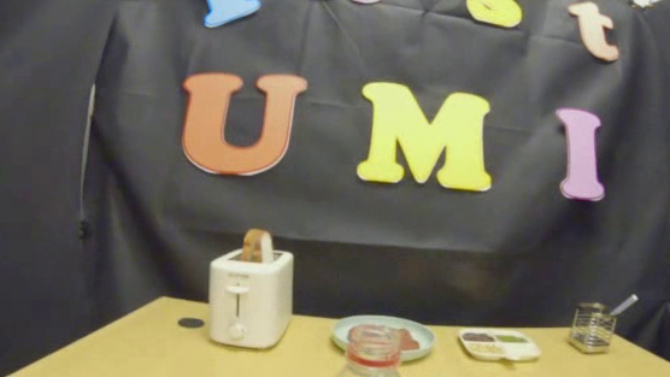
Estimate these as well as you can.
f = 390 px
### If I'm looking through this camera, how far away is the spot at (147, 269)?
90.5 cm.

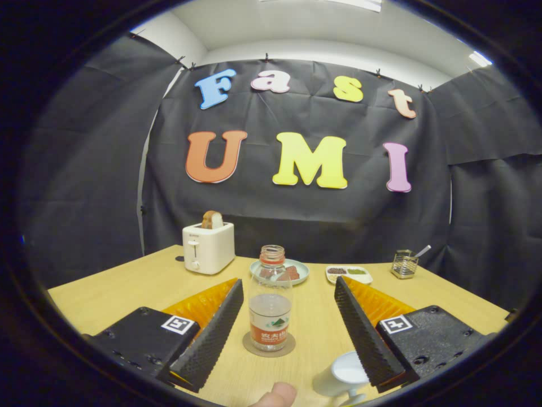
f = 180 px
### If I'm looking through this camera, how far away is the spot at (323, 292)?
42.2 cm.

